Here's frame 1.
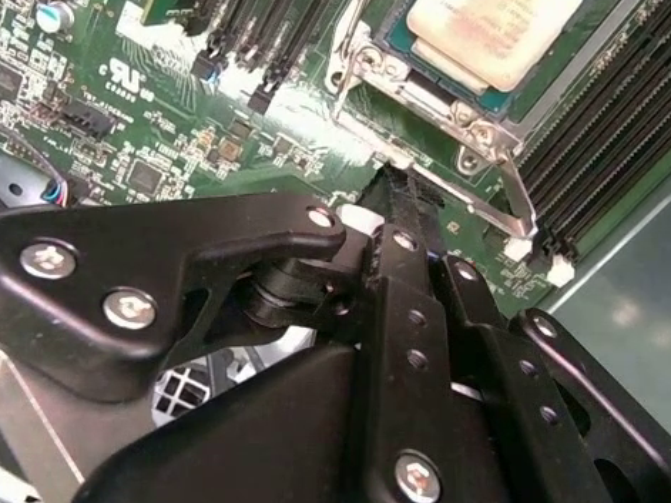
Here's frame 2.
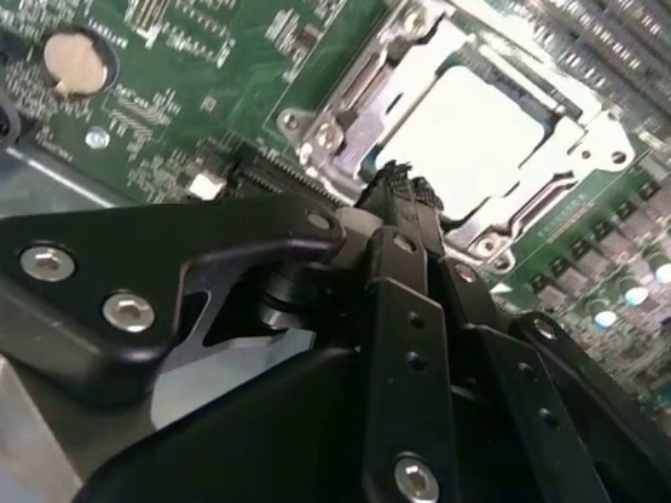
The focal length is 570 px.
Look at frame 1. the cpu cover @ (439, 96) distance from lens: 0.188 meters
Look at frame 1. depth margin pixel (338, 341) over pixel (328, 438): 0.034 meters
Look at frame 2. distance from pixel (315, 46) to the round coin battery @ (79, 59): 0.074 meters
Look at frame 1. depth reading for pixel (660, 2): 0.168 meters
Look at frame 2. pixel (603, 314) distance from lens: 0.211 meters
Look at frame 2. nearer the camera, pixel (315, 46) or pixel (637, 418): pixel (637, 418)
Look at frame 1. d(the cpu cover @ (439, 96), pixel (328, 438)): 0.144 meters
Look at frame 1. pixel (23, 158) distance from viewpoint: 0.224 meters
